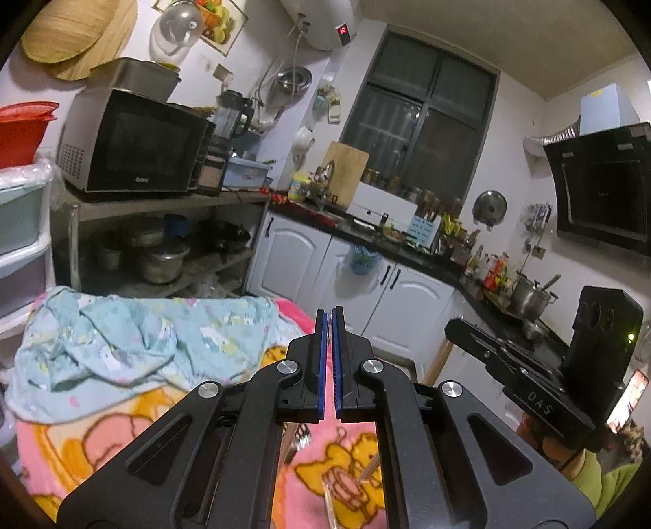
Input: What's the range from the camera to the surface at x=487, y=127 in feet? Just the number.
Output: 5.2
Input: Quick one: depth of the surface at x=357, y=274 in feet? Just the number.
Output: 4.6
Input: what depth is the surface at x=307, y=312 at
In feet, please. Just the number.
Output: 5.3
